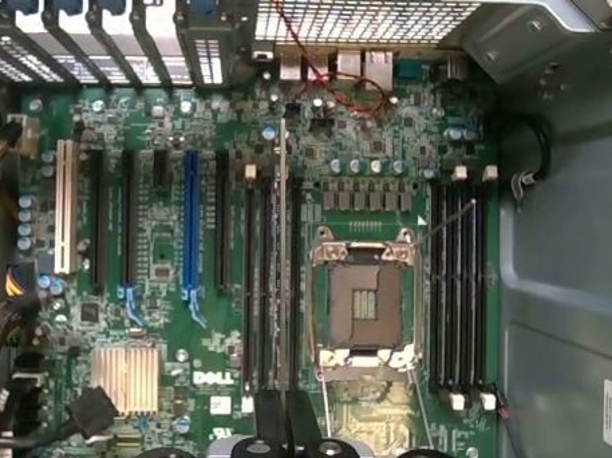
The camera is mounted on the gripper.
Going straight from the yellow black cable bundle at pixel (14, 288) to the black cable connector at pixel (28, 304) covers 0.034 m.
